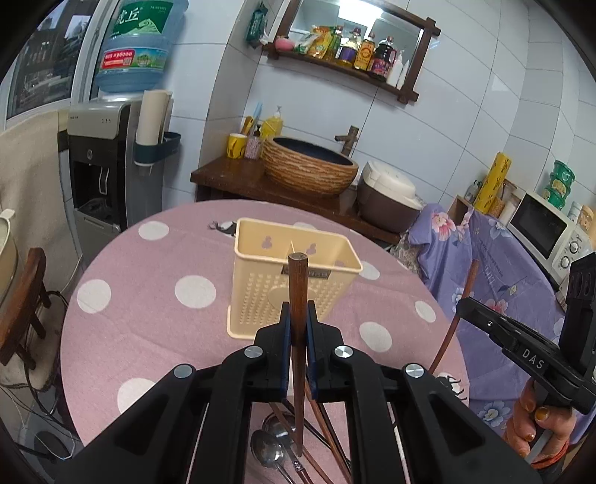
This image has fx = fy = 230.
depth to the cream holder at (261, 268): 22.2 cm
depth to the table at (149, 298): 29.3 cm
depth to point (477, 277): 79.6 cm
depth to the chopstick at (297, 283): 9.2 cm
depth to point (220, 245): 44.8 cm
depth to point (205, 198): 83.0 cm
